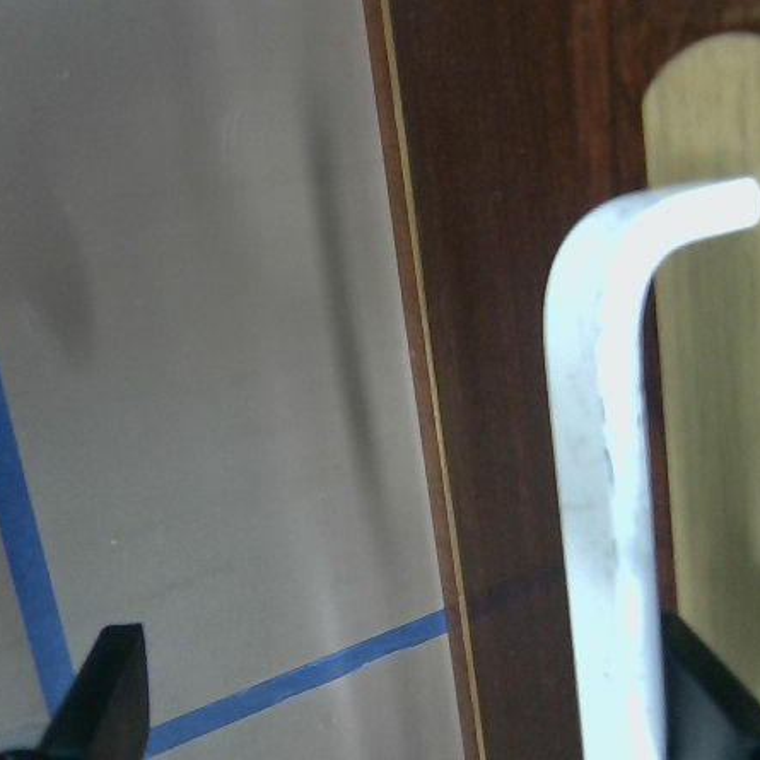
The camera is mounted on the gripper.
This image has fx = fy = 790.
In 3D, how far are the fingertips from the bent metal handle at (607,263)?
87 mm
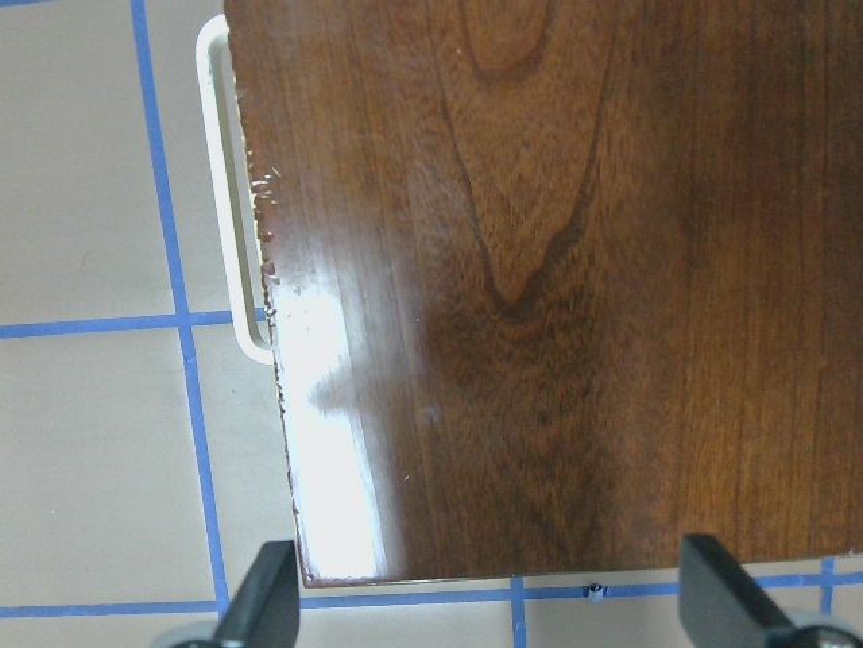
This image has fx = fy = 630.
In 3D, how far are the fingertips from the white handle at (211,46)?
253 mm
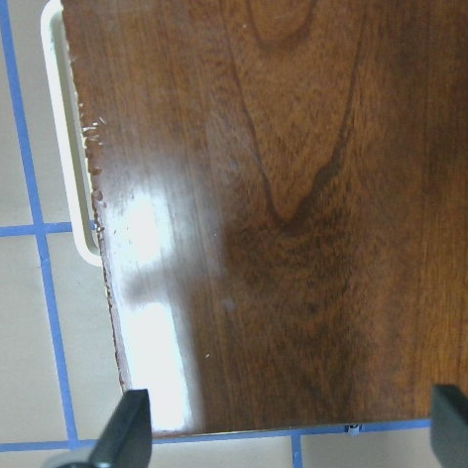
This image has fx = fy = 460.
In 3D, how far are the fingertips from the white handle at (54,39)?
244 mm
